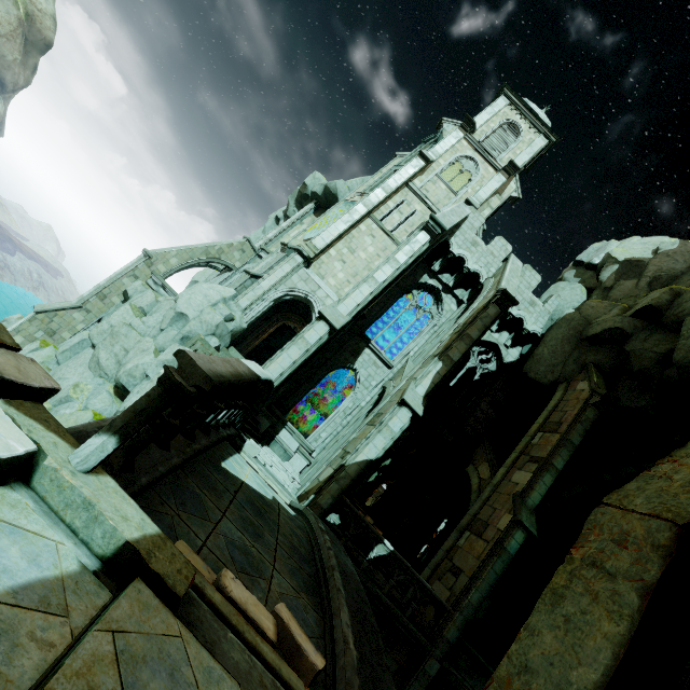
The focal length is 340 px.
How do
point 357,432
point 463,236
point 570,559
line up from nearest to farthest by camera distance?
point 570,559 → point 357,432 → point 463,236

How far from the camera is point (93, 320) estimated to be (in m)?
20.7

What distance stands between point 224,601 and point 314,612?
201 centimetres

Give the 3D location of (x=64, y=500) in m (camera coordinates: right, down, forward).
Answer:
(-1.70, 0.94, 2.09)

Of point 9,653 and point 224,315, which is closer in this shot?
point 9,653

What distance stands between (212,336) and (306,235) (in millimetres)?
8191

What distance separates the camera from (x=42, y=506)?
203 centimetres

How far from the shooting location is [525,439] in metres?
15.5

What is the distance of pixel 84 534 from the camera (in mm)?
2076

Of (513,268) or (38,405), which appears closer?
(38,405)

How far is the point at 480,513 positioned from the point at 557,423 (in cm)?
511

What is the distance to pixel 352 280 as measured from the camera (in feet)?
63.9

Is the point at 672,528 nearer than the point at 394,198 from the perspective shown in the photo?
Yes

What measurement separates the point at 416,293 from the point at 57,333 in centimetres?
2090

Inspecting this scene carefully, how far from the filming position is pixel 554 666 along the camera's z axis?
8.80 ft

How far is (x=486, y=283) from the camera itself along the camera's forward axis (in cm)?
1861

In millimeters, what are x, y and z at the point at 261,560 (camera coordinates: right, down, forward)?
(-1026, 2642, 4238)

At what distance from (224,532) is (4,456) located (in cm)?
285

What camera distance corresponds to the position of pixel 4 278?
50625mm

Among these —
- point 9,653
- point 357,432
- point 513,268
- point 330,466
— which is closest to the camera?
point 9,653

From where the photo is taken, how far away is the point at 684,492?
10.2 ft

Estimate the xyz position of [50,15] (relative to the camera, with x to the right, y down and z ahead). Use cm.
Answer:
(-3774, -4216, 4416)

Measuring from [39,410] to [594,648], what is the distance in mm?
4434
